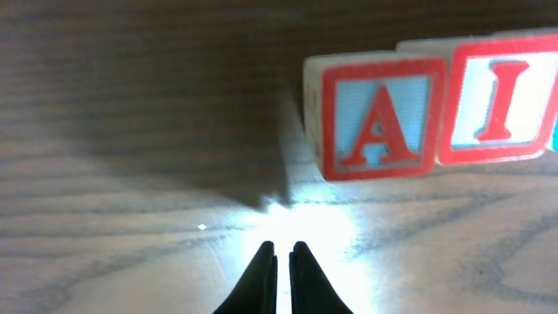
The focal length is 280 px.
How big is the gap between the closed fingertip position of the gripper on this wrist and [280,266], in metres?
0.030

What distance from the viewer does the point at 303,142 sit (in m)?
0.101

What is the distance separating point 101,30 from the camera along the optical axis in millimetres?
84

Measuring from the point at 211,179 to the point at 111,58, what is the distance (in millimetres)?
50

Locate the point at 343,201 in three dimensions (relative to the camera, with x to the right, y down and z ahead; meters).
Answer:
(0.025, 0.018, 0.112)

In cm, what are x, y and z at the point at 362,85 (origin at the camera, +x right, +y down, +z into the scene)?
(1.9, -1.7, 6.5)

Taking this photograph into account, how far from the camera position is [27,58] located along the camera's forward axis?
3.36 inches

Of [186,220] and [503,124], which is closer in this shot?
[503,124]

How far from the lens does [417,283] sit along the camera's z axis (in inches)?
5.15

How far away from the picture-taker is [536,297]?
0.139 m

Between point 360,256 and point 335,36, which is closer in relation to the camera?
point 335,36

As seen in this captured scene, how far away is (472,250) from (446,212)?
0.027 meters

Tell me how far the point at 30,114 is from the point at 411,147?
11.7 cm

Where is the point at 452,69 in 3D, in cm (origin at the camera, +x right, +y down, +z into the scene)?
(3.9, -2.0, 6.5)

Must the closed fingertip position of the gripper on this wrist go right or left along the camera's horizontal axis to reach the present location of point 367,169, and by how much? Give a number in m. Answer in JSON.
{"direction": "right", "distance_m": 0.023}

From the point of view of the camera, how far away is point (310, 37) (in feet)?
0.290

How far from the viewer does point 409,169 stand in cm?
7.3

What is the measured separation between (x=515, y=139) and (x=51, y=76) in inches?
5.31

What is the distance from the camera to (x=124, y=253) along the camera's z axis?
0.373 feet

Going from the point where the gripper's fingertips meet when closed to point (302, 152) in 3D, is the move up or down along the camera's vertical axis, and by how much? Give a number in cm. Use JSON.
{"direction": "up", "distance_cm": 3.6}

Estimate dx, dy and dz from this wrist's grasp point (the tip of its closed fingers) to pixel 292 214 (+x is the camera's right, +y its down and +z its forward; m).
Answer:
(0.006, -0.011, 0.017)

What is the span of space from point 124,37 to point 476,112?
0.100 m

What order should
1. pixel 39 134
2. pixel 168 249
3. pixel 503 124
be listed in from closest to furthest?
pixel 503 124 < pixel 39 134 < pixel 168 249

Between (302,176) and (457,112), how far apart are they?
0.055 m

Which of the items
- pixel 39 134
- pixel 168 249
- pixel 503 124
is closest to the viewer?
pixel 503 124

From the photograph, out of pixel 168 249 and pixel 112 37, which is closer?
pixel 112 37

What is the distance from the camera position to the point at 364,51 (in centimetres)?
9.1
